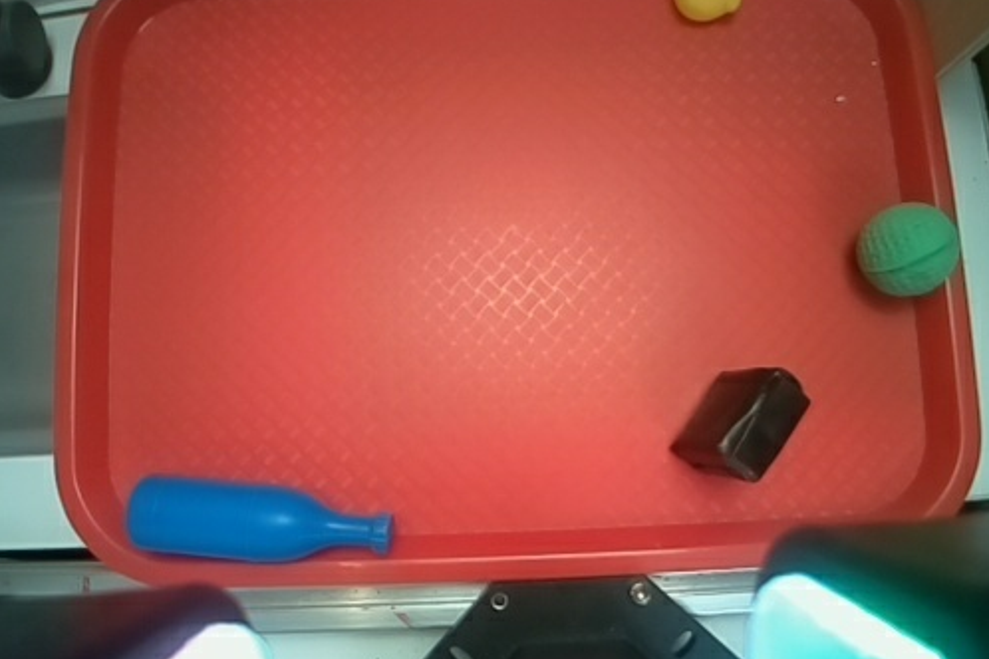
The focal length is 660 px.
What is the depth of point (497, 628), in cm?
26.4
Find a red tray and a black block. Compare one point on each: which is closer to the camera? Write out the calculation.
Red tray: pixel (473, 223), depth ≈ 30.1 cm
Black block: pixel (737, 421), depth ≈ 25.5 cm
Depths: 25.5 < 30.1
Closer to the camera: black block
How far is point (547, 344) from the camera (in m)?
0.296
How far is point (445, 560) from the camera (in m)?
0.274
